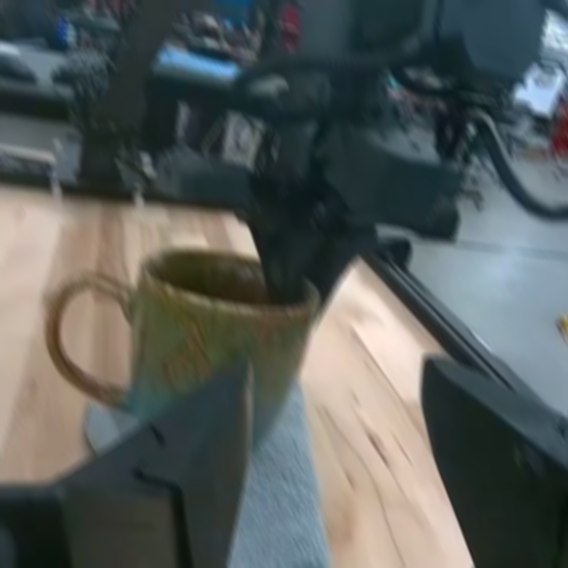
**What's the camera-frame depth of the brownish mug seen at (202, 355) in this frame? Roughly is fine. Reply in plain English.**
The brownish mug seen at (202, 355) lies at roughly 25 centimeters from the camera.

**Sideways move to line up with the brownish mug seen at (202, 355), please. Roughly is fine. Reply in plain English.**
Lining my fingers up with the brownish mug seen at (202, 355) takes a sideways move of 5 centimeters to the left.

